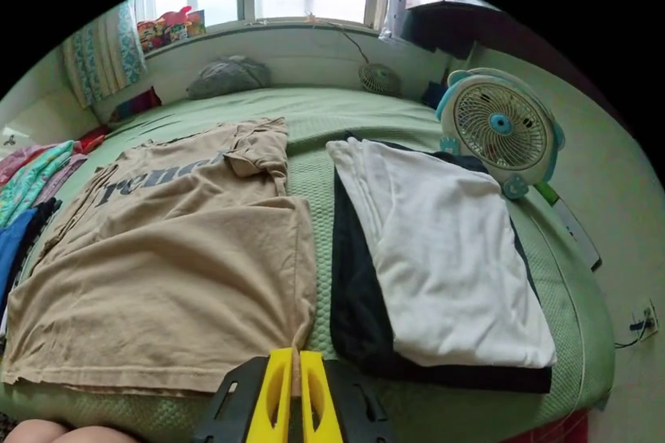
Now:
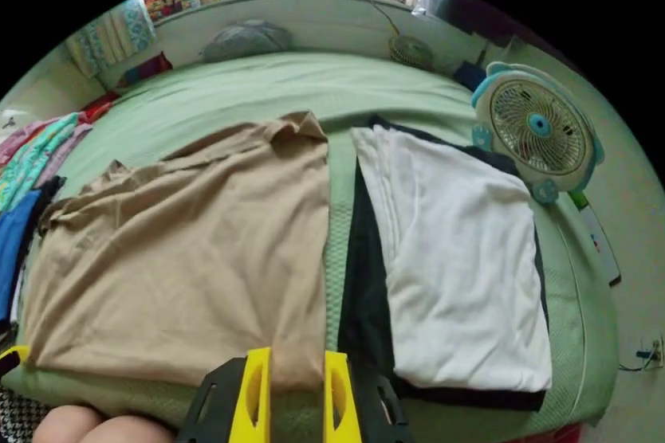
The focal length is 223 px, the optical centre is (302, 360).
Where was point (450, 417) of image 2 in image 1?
[460, 405]
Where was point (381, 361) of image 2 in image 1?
[379, 338]
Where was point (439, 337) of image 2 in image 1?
[435, 311]
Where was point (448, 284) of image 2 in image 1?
[435, 263]
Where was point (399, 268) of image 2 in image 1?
[384, 247]
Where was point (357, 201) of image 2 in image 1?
[337, 202]
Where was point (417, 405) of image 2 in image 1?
[422, 392]
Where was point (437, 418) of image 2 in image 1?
[447, 407]
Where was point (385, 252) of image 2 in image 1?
[369, 239]
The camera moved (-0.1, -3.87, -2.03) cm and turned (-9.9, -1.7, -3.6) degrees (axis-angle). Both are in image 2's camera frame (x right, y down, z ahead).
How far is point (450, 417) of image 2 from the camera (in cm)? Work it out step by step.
In image 1: (460, 405)
Lens distortion: too large to triangulate
Depth by eye ≈ 20.2 cm
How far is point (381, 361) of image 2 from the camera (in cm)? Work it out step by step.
In image 1: (379, 338)
Lens distortion: small
Without the rotation = (379, 338) rotated by (9.9, 1.7, 3.6) degrees = (392, 303)
Shift in y = 303 - 361 = -58 px
Pixels from centre = 303 - 360 = -57 px
Depth = (focal length * move down - pixels from centre * move ahead) / shift = (223 * (-3.87) - (-57) * (-2.03)) / (-58) = (-863.01 - 115.71) / (-58) = -978.72 / (-58) = 16.9 cm
